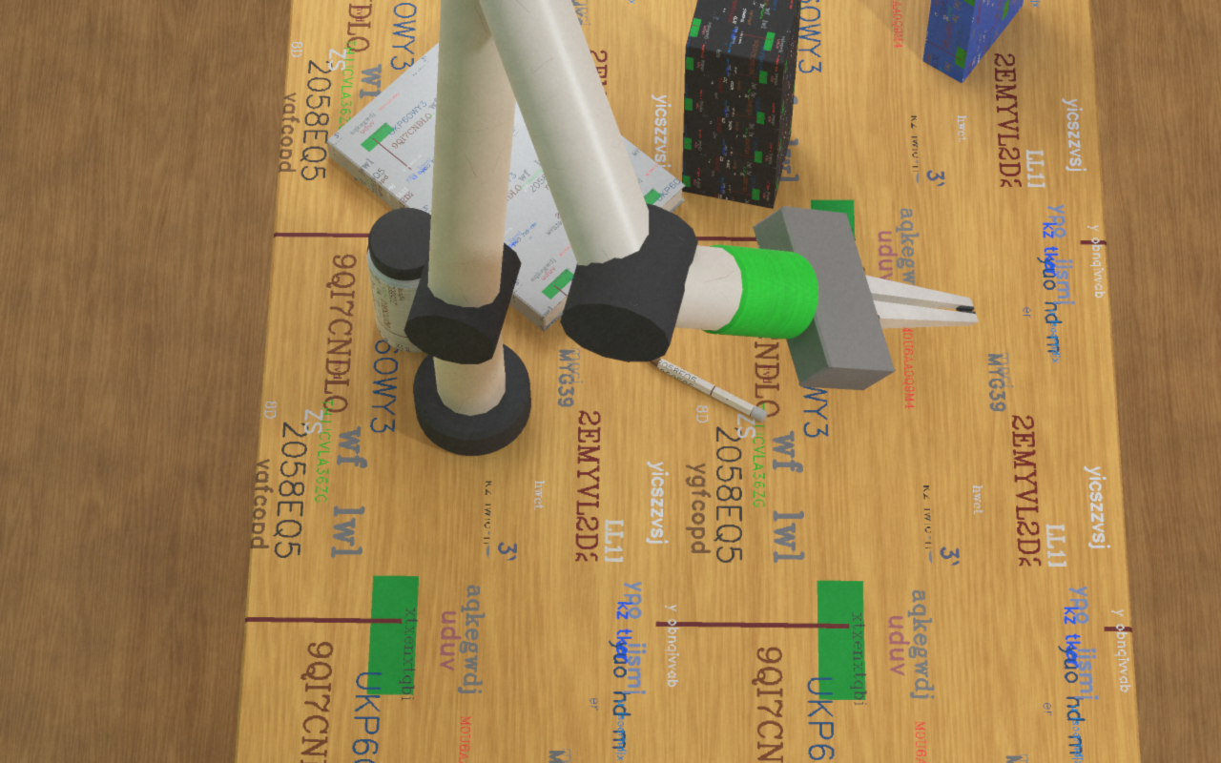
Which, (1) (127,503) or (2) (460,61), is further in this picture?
(1) (127,503)

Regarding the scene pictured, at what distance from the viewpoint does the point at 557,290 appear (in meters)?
2.48

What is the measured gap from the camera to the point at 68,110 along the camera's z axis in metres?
3.46

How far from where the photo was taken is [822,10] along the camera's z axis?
2.63 meters

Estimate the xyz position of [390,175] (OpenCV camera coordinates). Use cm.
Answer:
(-17.2, -16.1, 252.8)

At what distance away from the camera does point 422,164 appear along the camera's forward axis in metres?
2.53

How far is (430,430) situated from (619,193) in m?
0.56

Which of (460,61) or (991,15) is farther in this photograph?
(991,15)

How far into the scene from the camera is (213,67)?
3487 mm

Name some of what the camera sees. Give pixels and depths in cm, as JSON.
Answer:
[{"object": "box", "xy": [739, 97], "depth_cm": 240.9}]

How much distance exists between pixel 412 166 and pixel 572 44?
26.12 inches

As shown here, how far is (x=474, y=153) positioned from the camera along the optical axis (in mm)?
2079

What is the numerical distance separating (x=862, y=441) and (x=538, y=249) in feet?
0.96

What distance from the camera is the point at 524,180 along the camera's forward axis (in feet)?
8.28

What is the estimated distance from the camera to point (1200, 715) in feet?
10.26

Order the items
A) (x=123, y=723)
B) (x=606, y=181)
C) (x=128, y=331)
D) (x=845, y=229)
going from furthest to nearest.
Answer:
(x=128, y=331), (x=123, y=723), (x=845, y=229), (x=606, y=181)

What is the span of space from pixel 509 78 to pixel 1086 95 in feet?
2.69

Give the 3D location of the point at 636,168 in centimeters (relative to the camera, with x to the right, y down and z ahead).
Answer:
(2.1, -16.7, 253.0)
